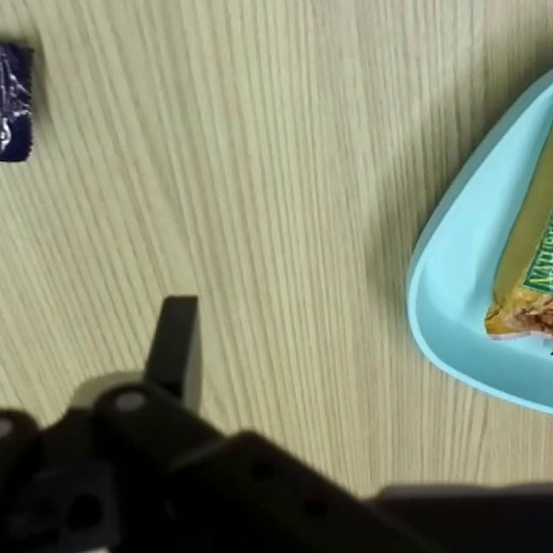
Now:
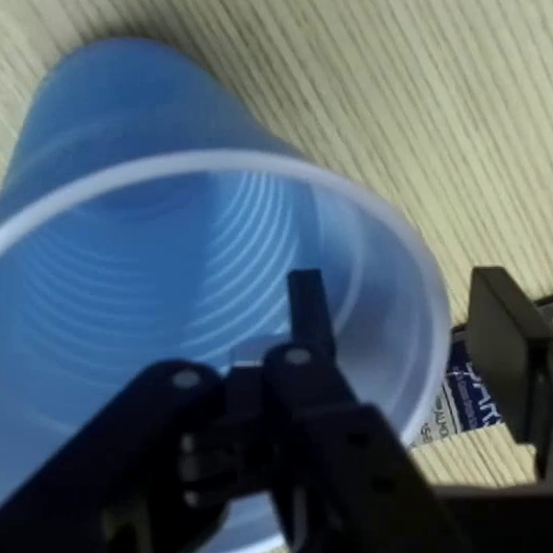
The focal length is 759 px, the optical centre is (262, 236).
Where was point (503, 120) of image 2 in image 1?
out of view
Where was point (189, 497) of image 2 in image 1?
on the gripper
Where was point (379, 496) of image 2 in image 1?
on the gripper
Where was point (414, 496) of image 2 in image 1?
on the gripper
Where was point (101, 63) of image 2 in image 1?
out of view
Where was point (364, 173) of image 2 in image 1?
out of view
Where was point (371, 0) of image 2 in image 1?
out of view
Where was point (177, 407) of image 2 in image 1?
on the gripper
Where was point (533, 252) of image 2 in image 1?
out of view
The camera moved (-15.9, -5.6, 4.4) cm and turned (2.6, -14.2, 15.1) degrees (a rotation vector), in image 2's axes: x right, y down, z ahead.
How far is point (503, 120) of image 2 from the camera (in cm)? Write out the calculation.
Match in image 1: out of view, so can't triangulate
Estimated depth ≈ 24.0 cm
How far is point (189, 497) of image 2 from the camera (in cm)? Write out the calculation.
Match in image 1: it moves with the camera, so can't triangulate
Estimated depth ≈ 11.3 cm
